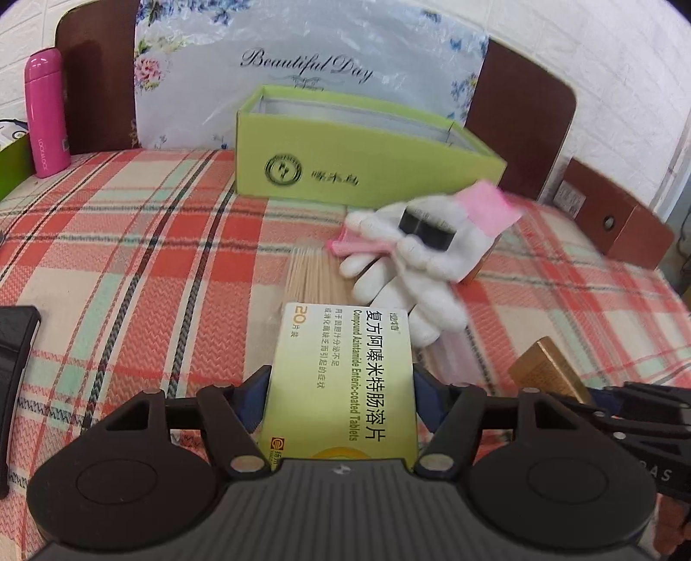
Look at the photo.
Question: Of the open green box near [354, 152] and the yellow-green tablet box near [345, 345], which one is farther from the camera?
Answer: Of the yellow-green tablet box near [345, 345] and the open green box near [354, 152], the camera is farther from the open green box.

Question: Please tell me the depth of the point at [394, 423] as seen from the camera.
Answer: The point at [394, 423] is at a depth of 12.1 cm.

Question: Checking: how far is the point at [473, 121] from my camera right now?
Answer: Looking through the camera, the point at [473, 121] is about 40.5 cm away.

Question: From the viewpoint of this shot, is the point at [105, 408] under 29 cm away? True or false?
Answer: True.

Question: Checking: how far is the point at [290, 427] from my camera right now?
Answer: From the lens, the point at [290, 427] is about 11.8 cm away.

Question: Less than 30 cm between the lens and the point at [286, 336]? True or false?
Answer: True.

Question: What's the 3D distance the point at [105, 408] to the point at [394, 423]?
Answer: Measured in 3D, the distance from the point at [105, 408] to the point at [394, 423] is 15.4 cm.

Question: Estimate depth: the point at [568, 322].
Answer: The camera sees the point at [568, 322] at a depth of 27.3 cm.

